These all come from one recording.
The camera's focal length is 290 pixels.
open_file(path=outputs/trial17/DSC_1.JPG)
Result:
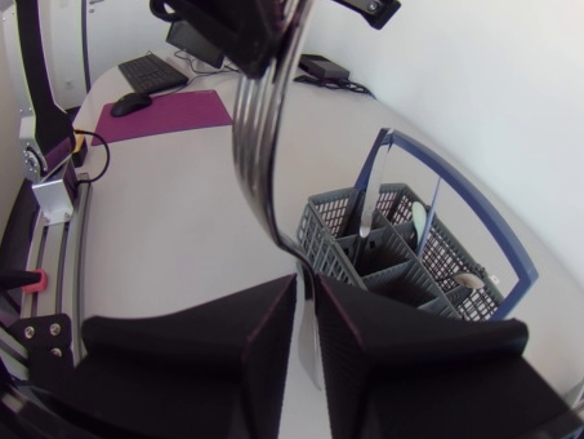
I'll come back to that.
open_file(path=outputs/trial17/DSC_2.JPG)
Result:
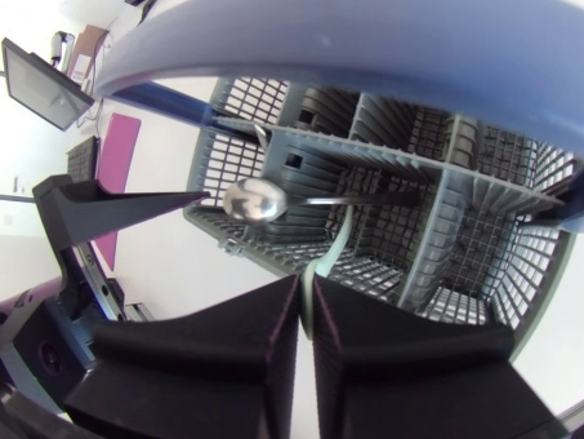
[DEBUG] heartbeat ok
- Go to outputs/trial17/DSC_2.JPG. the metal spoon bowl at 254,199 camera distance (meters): 0.170
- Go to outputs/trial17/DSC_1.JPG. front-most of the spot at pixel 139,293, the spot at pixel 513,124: spot at pixel 139,293
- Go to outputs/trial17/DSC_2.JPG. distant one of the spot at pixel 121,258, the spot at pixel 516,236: spot at pixel 121,258
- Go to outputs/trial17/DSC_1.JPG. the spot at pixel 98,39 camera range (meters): 1.744
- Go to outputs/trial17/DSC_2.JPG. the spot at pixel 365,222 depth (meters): 0.223
